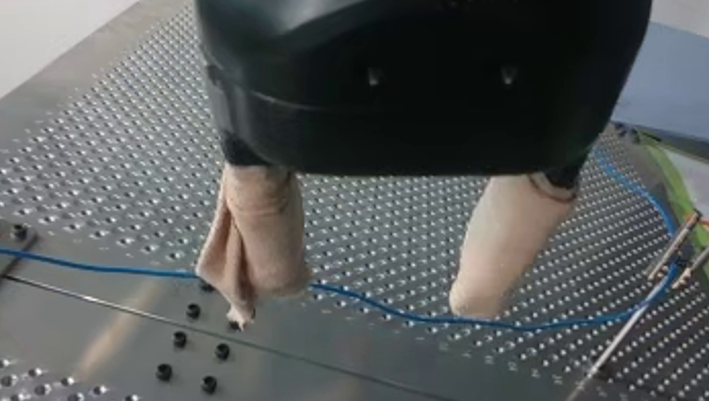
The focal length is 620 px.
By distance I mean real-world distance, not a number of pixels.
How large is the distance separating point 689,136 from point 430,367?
32.33 inches

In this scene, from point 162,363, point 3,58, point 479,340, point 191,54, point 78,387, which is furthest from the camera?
point 3,58

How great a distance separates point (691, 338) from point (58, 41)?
1.593m

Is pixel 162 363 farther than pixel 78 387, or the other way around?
pixel 162 363

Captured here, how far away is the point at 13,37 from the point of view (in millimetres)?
1636

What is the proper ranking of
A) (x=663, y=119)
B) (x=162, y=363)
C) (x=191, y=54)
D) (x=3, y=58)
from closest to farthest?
1. (x=162, y=363)
2. (x=191, y=54)
3. (x=663, y=119)
4. (x=3, y=58)

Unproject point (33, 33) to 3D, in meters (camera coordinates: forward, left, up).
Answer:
(1.623, 0.824, 0.427)

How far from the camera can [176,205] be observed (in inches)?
21.73

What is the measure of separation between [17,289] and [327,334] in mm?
221

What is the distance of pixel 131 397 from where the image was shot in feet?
1.259

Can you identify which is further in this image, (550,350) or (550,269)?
(550,269)

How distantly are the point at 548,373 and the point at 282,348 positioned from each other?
22.5 cm

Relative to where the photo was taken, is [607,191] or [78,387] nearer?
[78,387]

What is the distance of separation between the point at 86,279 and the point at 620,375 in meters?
0.444

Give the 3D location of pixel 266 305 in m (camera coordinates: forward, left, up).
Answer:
(0.481, 0.069, -0.082)

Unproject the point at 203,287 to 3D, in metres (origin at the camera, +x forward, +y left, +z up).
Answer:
(0.474, 0.116, -0.067)

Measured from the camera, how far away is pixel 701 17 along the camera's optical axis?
1642mm

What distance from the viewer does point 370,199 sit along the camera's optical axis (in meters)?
0.657

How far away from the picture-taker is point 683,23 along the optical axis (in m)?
1.654

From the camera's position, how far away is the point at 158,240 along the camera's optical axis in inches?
20.00

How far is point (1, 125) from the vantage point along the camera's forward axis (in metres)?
0.569

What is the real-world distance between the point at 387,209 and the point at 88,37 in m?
0.426

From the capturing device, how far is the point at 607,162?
93.5 centimetres
